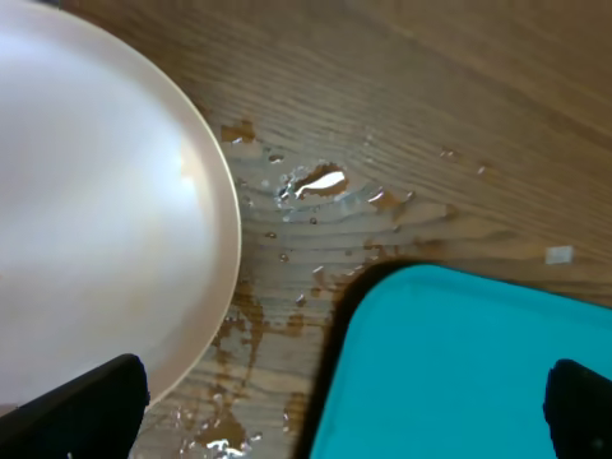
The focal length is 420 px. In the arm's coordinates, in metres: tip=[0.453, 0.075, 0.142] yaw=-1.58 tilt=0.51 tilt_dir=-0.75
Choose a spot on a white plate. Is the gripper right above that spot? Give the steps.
White plate: pixel (87, 212)
Where the gripper would land: (251, 270)
Offset right in the image ≈ -0.076 m
Offset up in the image ≈ 0.032 m
Image right, in the arm's axes = (cos(yaw), sin(yaw)) = (cos(-1.58), sin(-1.58)) = (-0.009, -1.000)
Image up, in the arm's axes = (-sin(yaw), cos(yaw)) = (1.000, -0.009)
Move = offset right × image right + offset up × image up = -0.076 × (-0.009, -1.000) + 0.032 × (1.000, -0.009) = (0.033, 0.076) m
Target = tip + move = (0.453, 0.075) + (0.033, 0.076) = (0.486, 0.151) m
Length of the move = √(0.033² + 0.076²) = 0.083 m
Lined up (within 0.02 m)? 0.083 ≥ 0.02, so no
